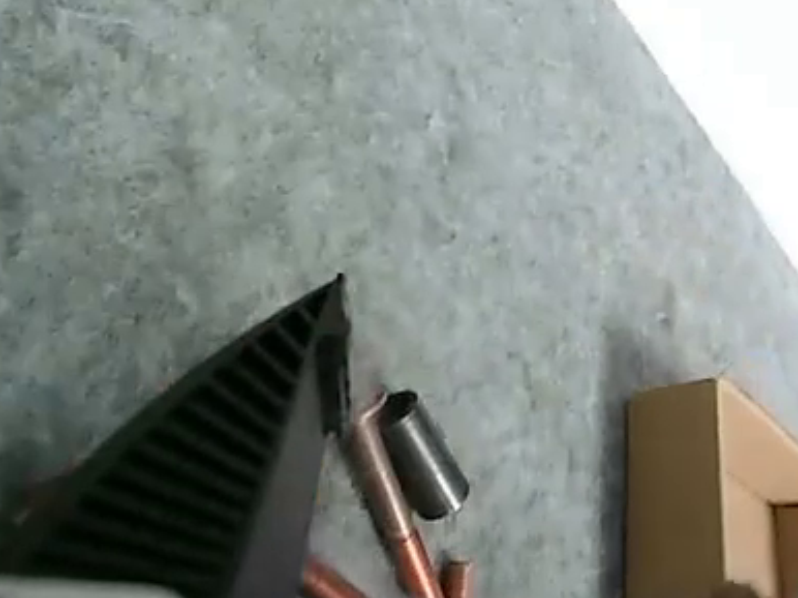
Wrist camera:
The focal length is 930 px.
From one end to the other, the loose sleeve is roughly 4 cm.
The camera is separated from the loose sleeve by 26 cm.
